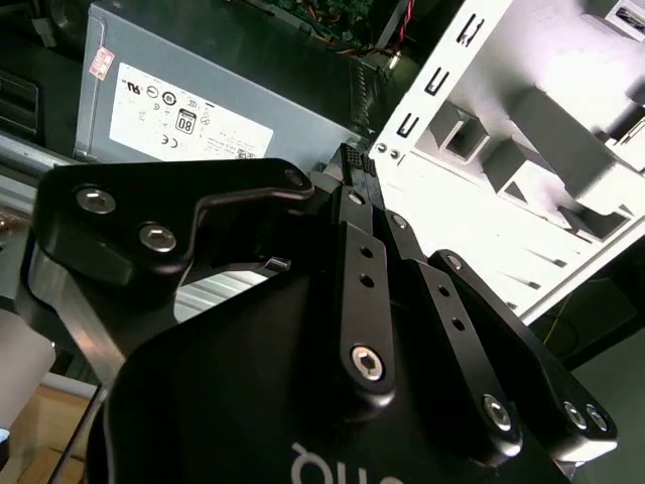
[request] what is distance of the surface at (38, 440) to the camera
[reply] 104.6 cm
[request] Tell me the distance from the viewpoint to the surface at (165, 206).
[reply] 8.3 cm
[request] What's the z-distance of the surface at (346, 199) from the camera?
[reply] 12.5 cm
